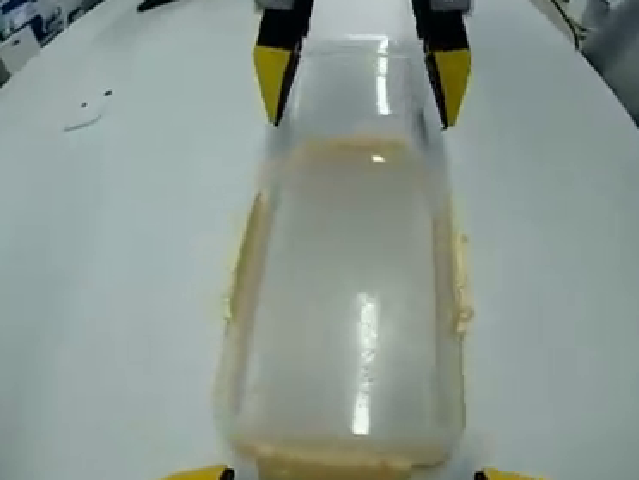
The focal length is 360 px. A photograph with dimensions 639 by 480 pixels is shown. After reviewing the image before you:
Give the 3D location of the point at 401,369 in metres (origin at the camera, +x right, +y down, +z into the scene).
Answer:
(0.037, 0.058, 0.155)

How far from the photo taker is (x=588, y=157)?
231 millimetres

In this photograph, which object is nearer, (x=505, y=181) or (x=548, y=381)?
(x=548, y=381)

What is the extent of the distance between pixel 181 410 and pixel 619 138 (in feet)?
1.334

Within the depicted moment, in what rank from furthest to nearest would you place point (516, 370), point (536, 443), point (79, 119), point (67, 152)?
point (79, 119), point (67, 152), point (516, 370), point (536, 443)

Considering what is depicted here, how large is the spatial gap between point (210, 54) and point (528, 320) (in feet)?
1.314

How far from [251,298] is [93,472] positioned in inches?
5.20

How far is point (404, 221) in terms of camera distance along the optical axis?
0.664 feet

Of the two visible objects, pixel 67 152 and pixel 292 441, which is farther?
pixel 67 152

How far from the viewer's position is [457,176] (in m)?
0.221

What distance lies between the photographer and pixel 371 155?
0.772 feet

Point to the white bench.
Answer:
[35,310]

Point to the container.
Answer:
[347,327]

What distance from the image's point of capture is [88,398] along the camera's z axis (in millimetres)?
159

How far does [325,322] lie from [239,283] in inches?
2.03

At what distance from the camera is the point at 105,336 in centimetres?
18.0

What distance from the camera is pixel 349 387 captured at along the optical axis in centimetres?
15.3

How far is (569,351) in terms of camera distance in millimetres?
149

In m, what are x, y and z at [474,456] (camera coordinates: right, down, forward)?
(0.068, 0.093, 0.128)
